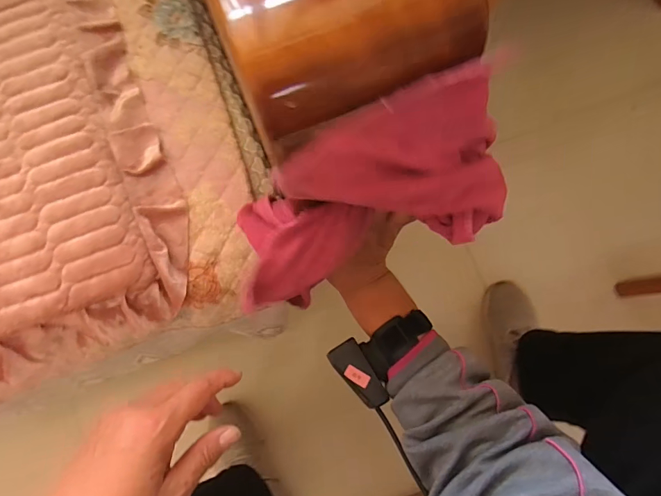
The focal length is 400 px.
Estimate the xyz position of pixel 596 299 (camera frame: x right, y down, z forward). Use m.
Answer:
(0.794, 0.154, 1.186)

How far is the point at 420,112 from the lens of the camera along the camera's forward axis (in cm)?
22.5

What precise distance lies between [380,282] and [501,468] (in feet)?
0.614

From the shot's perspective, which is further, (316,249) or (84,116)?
(84,116)

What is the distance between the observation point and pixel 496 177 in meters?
0.294

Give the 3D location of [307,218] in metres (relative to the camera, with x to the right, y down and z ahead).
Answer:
(-0.018, -0.022, 0.301)

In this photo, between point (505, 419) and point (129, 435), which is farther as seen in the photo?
point (505, 419)

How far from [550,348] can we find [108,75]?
688 mm

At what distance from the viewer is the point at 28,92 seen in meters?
0.373

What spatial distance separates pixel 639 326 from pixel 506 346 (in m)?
0.744

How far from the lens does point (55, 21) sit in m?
0.394

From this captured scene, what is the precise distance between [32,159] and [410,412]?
0.412 meters

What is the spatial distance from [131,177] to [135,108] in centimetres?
7.2

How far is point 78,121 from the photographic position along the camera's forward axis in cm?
36.8

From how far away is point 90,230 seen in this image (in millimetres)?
350

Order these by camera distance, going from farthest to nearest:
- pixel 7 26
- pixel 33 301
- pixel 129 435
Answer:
pixel 7 26 > pixel 33 301 > pixel 129 435

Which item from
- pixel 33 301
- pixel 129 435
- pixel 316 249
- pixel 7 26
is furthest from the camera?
pixel 7 26

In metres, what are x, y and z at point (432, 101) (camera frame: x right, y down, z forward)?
(0.057, -0.082, 0.223)

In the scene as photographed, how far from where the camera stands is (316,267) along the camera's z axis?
12.90 inches

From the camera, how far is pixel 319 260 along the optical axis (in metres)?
0.324

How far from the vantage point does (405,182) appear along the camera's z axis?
0.261 metres

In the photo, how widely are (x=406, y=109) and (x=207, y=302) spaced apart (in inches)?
10.73

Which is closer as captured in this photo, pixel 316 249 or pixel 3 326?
pixel 316 249
